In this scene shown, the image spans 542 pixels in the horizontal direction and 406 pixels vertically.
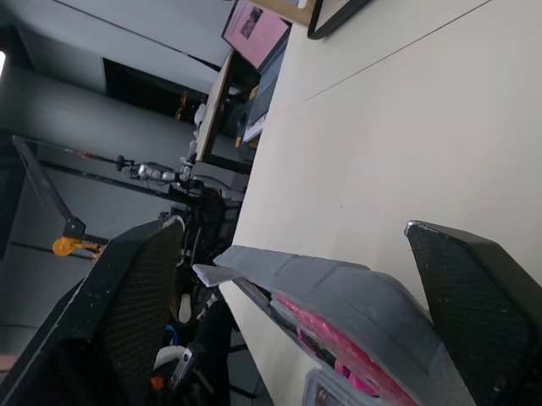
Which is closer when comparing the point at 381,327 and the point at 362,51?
the point at 381,327

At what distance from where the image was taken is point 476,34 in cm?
21.9

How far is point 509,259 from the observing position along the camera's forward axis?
0.068 meters

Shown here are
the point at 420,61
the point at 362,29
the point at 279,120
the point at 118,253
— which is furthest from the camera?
the point at 279,120

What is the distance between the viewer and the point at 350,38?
0.411m

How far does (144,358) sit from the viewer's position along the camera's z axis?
72mm

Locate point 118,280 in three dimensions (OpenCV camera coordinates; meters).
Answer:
(-0.028, 0.013, 0.061)

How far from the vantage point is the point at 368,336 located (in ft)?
0.269

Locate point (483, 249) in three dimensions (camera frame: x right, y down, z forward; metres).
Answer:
(0.045, 0.009, 0.069)

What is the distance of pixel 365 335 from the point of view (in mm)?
82

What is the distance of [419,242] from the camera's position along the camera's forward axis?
88 millimetres

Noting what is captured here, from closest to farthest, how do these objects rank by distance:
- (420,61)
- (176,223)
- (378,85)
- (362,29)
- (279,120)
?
(176,223), (420,61), (378,85), (362,29), (279,120)

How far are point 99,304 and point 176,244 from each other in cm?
3.9

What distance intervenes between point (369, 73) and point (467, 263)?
0.321 metres

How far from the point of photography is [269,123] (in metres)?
0.704

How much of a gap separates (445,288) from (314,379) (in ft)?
0.775

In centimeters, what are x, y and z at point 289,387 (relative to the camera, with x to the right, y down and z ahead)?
(2.1, 18.9, 34.7)

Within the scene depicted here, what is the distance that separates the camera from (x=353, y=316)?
84mm

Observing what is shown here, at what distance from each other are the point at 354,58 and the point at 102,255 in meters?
0.393

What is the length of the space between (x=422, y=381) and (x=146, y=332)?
0.065m

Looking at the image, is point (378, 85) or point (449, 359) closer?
point (449, 359)

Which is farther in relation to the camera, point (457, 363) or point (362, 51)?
point (362, 51)
